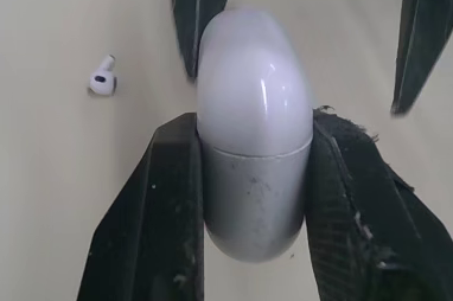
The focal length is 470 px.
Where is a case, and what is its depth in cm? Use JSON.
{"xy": [251, 111], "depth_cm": 7.5}
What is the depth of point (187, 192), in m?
0.07
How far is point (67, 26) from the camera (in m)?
0.32
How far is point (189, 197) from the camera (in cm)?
6.6
